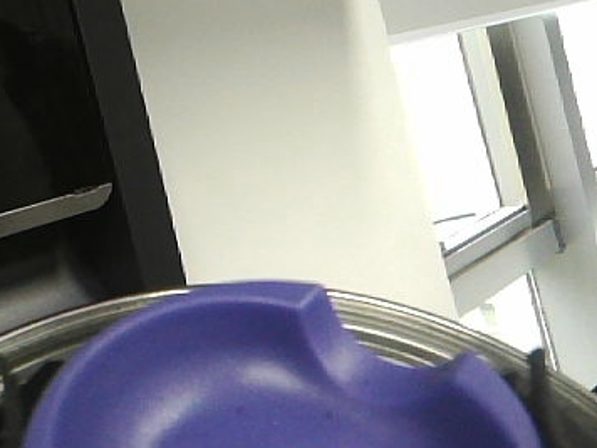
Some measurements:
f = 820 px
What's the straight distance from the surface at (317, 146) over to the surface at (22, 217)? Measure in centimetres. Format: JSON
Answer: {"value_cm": 33.5}
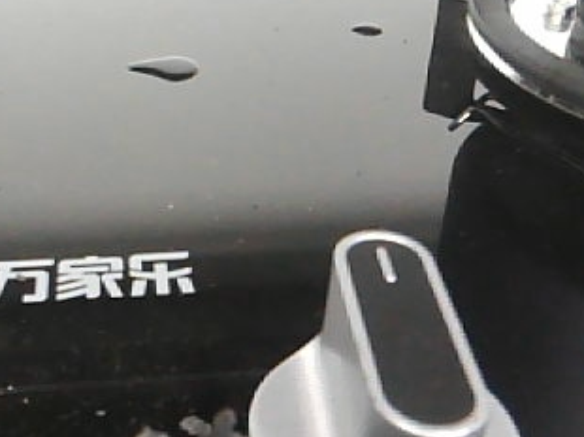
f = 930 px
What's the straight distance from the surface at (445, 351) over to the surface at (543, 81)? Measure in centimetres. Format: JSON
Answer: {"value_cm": 17.4}
